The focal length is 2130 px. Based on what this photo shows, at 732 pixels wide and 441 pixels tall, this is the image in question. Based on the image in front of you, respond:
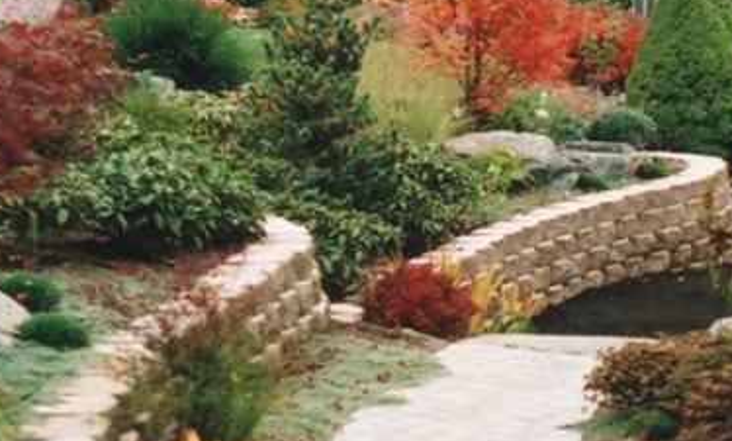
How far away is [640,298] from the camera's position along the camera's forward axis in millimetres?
17979

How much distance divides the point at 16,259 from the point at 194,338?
250 cm

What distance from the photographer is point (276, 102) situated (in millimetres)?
15382

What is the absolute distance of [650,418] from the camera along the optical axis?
34.8 ft

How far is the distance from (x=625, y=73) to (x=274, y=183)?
937 cm

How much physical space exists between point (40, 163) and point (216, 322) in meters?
1.16

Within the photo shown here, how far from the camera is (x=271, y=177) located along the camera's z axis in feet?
50.9

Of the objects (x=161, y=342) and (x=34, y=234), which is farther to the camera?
(x=34, y=234)

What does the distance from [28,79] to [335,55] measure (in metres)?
7.36

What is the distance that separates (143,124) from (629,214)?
5.18 m

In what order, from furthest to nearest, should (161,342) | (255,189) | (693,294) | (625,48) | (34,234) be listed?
(625,48)
(693,294)
(255,189)
(34,234)
(161,342)

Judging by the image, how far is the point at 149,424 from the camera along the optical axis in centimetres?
949

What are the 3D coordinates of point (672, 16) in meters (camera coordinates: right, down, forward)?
(3.09, -2.06, 21.55)

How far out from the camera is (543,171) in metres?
18.9

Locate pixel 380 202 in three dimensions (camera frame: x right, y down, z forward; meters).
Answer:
(0.11, -0.13, 15.95)

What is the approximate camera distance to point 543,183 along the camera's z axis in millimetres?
18873

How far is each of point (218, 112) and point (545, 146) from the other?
3745 millimetres

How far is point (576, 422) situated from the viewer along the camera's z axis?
11.3 metres

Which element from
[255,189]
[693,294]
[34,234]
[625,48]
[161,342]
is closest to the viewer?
[161,342]

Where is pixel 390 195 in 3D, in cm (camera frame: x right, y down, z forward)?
(18, -19, 1596)

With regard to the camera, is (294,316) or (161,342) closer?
(161,342)

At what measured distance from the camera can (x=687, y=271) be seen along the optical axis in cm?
1952

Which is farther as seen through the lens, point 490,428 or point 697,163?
point 697,163
